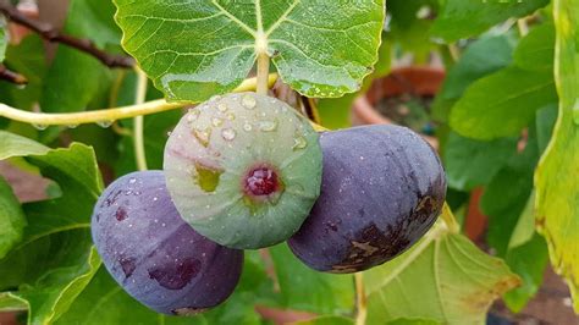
How long is the cluster of figs, as best you can tell, in inches?
approx. 4.0 in
how long is the dark brown spot on fig at column 176, row 273
[inches]
approx. 0.6 in
Compute the depth of the dark brown spot on fig at column 176, row 273 in camera coordinates. [inches]
approx. 14.9 in
is the fig at column 370, row 198 over 1 in wide
yep
Quick check: how far is the cluster of figs at column 263, row 200 from the fig at column 370, row 198, in inches?
approx. 1.3 in
Grasp planning: width of the unripe green fig at column 243, row 170, in inches?
approx. 1.7 in
From this vantage point, how far off is the unripe green fig at column 243, row 170, in inches?
approx. 13.1 in
